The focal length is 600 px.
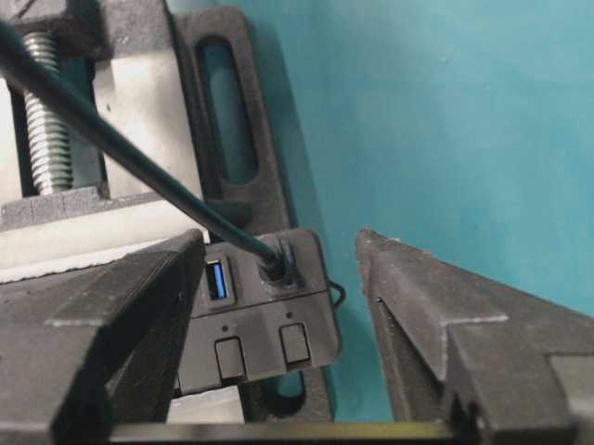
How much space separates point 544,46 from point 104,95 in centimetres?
19.2

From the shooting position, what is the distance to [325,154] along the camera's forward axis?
10.16 inches

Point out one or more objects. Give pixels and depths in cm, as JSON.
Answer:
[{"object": "USB", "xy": [274, 262], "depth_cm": 16.0}]

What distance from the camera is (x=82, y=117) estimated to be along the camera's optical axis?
0.241 feet

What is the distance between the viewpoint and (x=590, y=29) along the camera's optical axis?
0.274 meters

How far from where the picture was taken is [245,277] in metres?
0.191

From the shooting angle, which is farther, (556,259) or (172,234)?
(556,259)

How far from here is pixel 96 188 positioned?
0.667 ft

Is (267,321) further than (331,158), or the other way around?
(331,158)

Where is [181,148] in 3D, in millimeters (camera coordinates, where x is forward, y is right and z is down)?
(228, -42, -31)

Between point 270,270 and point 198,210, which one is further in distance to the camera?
point 270,270

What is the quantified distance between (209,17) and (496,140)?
13.6 cm

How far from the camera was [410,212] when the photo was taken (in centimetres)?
25.3

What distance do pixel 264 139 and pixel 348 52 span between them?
5.8cm

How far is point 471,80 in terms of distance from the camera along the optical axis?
0.267 meters

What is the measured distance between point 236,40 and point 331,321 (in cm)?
13.7

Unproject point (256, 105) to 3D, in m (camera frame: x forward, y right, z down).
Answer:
(0.254, -0.016, -0.053)

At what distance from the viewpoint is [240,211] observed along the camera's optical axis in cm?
24.0
